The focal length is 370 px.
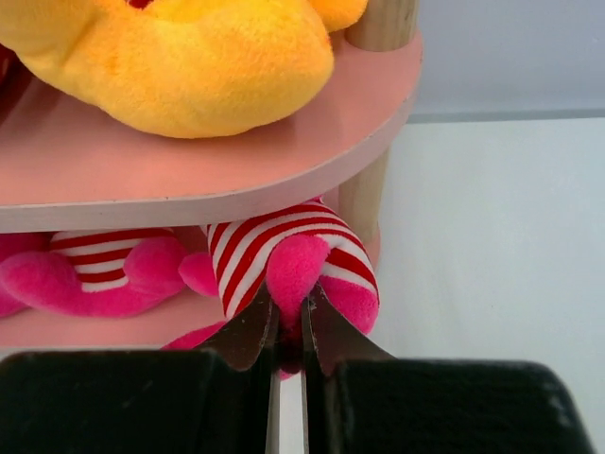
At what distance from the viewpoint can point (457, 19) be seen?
1.119 feet

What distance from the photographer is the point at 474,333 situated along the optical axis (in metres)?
0.28

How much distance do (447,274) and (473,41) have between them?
0.23 meters

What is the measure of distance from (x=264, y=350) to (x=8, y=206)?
0.11 m

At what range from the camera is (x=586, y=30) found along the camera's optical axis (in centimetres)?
34.6

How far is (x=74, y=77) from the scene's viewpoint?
10.5 centimetres

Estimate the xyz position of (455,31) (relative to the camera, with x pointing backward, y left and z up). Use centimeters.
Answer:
(-35.0, -14.6, 19.0)

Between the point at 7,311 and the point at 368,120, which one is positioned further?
the point at 7,311

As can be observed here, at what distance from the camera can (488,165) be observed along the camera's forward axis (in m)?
0.37

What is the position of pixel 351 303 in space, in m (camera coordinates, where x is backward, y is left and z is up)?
(-0.131, -0.017, -0.026)

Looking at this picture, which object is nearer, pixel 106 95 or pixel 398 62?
pixel 106 95

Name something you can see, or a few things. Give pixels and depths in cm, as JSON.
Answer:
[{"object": "shelf", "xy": [236, 204], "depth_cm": 12.5}]

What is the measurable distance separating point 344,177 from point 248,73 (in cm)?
5.8

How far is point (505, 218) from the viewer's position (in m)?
0.33

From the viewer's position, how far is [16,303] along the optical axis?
0.816ft

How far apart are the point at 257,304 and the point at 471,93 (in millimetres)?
397

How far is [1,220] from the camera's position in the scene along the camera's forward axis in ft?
0.42

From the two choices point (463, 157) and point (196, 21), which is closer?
point (196, 21)
